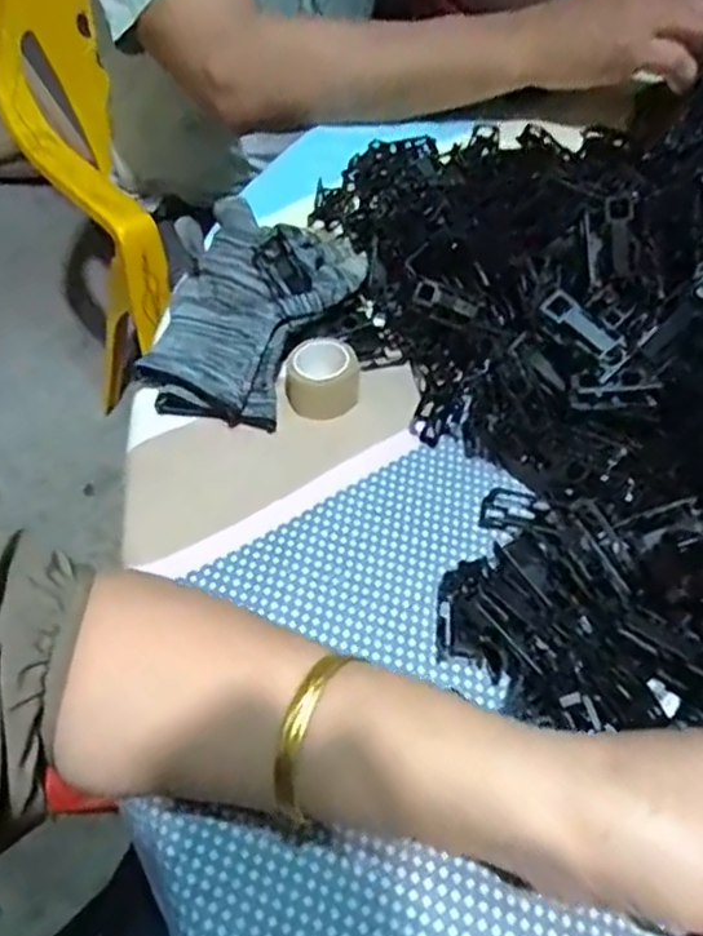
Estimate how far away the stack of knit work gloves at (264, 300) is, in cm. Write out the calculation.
Endpoints: (297, 226), (200, 416)
Actual span ≈ 11.7 cm
Span in pixels = √((297 - 200)² + (416 - 226)²) = 213 px
Focal length ≈ 760 px
Distance = focal length × actual span / span in pixels = 760 × 11.7 / 213 = 41.7 cm
